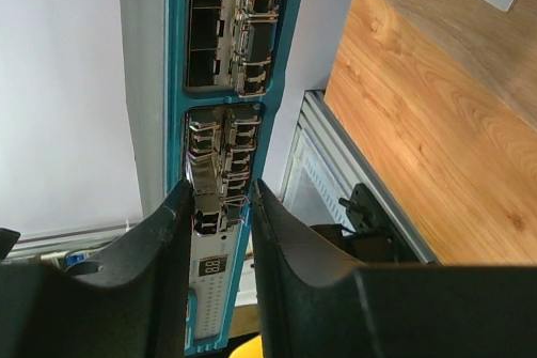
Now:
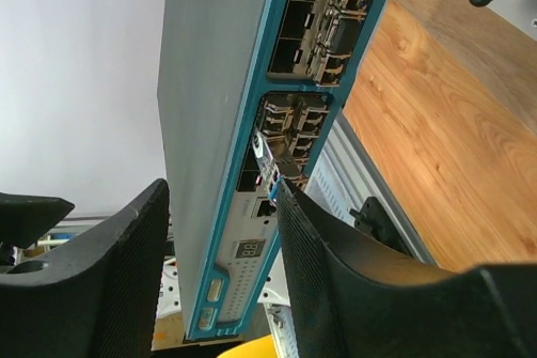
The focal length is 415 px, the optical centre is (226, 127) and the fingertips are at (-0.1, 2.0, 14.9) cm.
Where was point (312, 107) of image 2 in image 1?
[240, 119]
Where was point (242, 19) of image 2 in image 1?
[155, 32]
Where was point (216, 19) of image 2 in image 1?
[143, 31]
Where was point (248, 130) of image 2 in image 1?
[178, 150]
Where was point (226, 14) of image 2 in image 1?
[147, 26]
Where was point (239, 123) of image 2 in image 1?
[166, 144]
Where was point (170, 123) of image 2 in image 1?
[135, 136]
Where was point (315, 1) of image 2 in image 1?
[222, 6]
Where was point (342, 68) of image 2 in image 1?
[265, 75]
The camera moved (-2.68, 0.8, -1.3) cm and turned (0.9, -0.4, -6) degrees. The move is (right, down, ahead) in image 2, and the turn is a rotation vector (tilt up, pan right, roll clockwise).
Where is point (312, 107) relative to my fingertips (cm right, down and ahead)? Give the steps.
Match in image 1: (240, 119)
Lens distortion: small
Without the rotation = (240, 119) rotated by (-0.9, 0.4, 6) degrees = (243, 127)
Parallax in x = 243 - 312 = -69 px
Pixels from centre = 243 - 226 = 17 px
Depth = (focal length · move right - pixels from centre · move ahead) / parallax = (415 · (-2.68) - 17 · (-1.3)) / (-69) = (-1112.2 - (-22.1)) / (-69) = -1090.1 / (-69) = 15.8 cm
Right of the camera = (x - centre x) · depth / focal length = (312 - 226) · 15.8 / 415 = 3.3 cm
Down from the camera = (y - centre y) · depth / focal length = (107 - 127) · 15.8 / 415 = -0.8 cm
From the fingertips = (right, down, depth) - fingertips = (3.3, -0.8, 15.8) - (-0.1, 2.0, 14.9) = (3.4, -2.8, 0.9) cm
If I closed now, would that point be between the fingertips? no
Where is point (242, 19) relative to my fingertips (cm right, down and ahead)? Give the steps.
Match in image 1: (155, 32)
Lens distortion: small
Without the rotation = (155, 32) rotated by (-0.9, 0.4, 6) degrees = (168, 32)
Parallax in x = 168 - 242 = -74 px
Pixels from centre = 168 - 226 = -58 px
Depth = (focal length · move right - pixels from centre · move ahead) / parallax = (415 · (-2.68) - (-58) · (-1.3)) / (-74) = (-1112.2 - 75.4) / (-74) = -1187.6 / (-74) = 16.0 cm
Right of the camera = (x - centre x) · depth / focal length = (242 - 226) · 16.0 / 415 = 0.6 cm
Down from the camera = (y - centre y) · depth / focal length = (19 - 127) · 16.0 / 415 = -4.2 cm
From the fingertips = (right, down, depth) - fingertips = (0.6, -4.2, 16.0) - (-0.1, 2.0, 14.9) = (0.7, -6.2, 1.1) cm
If I closed now, would that point be between the fingertips? no
